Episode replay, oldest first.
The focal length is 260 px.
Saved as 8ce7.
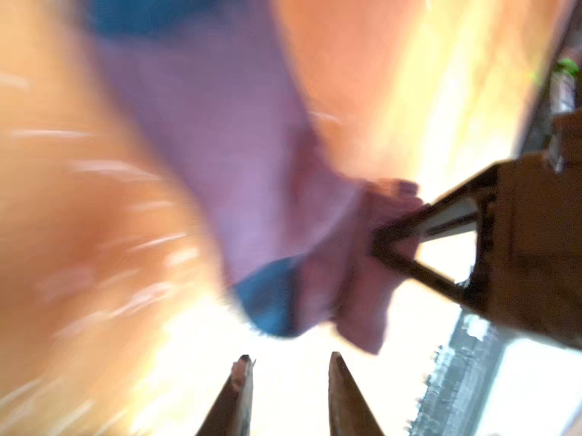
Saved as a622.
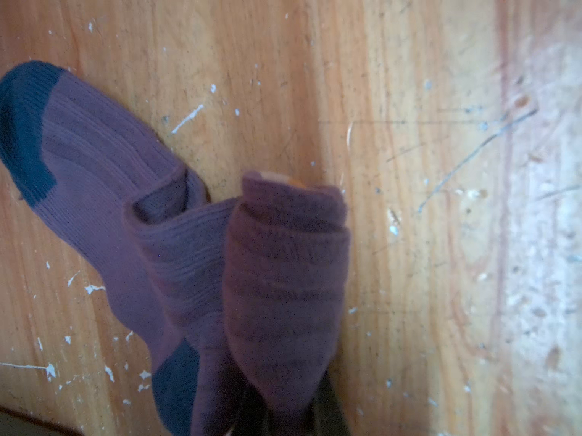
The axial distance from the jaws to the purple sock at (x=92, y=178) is 6 cm.
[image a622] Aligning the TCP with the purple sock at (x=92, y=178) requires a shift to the left.
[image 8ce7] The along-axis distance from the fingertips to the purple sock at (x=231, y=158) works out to 8 cm.
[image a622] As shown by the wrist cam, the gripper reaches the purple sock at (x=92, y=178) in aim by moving up.
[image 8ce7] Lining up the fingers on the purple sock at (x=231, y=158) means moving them 3 cm to the left and 5 cm up.
